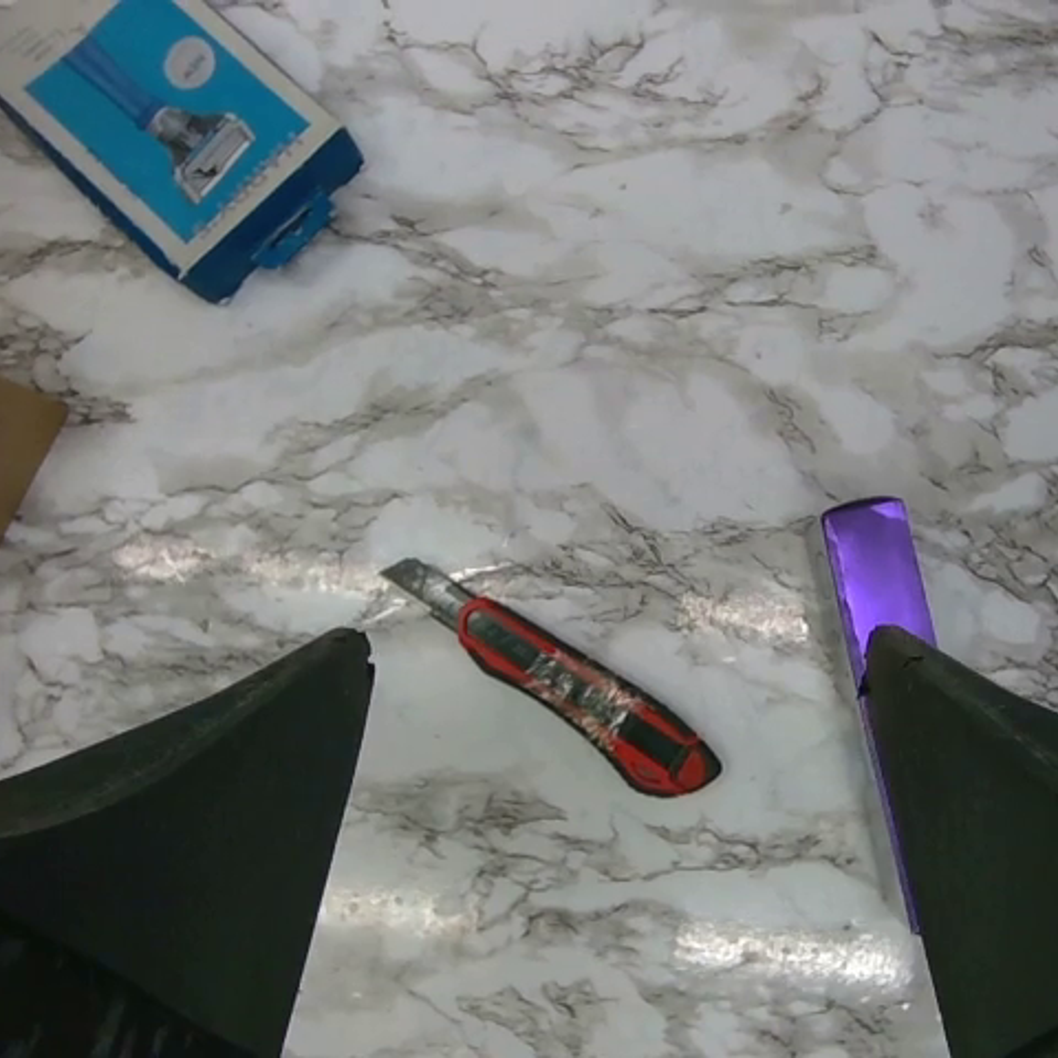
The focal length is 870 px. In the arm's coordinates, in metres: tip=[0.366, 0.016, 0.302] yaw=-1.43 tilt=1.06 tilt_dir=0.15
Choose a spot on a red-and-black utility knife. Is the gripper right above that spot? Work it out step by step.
Red-and-black utility knife: pixel (640, 737)
Where the gripper would land: (651, 681)
Gap right in the image ~ -0.005 m
Gap up in the image ~ -0.027 m
Image right, in the arm's axes = (cos(yaw), sin(yaw)) = (cos(-1.43), sin(-1.43)) = (0.140, -0.990)
Image up, in the arm's axes = (-sin(yaw), cos(yaw)) = (0.990, 0.140)
Move = gap right * image right + gap up * image up = -0.005 * (0.140, -0.990) + (-0.027) * (0.990, 0.140) = (-0.027, 0.001) m
Goal = tip + move = (0.366, 0.016) + (-0.027, 0.001) = (0.339, 0.017) m
Distance to move = sqrt((-0.027)**2 + 0.001**2) = 0.027 m
Lined up (within 0.02 m)? 0.027 >= 0.02, so no
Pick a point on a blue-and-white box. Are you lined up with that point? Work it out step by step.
Blue-and-white box: pixel (199, 148)
Where the gripper would land: (651, 681)
Gap right in the image ~ -0.236 m
Gap up in the image ~ 0.279 m
Image right, in the arm's axes = (cos(yaw), sin(yaw)) = (cos(-1.43), sin(-1.43)) = (0.140, -0.990)
Image up, in the arm's axes = (-sin(yaw), cos(yaw)) = (0.990, 0.140)
Move = gap right * image right + gap up * image up = -0.236 * (0.140, -0.990) + 0.279 * (0.990, 0.140) = (0.243, 0.273) m
Goal = tip + move = (0.366, 0.016) + (0.243, 0.273) = (0.609, 0.289) m
Distance to move = sqrt(0.243**2 + 0.273**2) = 0.365 m
Lined up (within 0.02 m)? 0.365 >= 0.02, so no
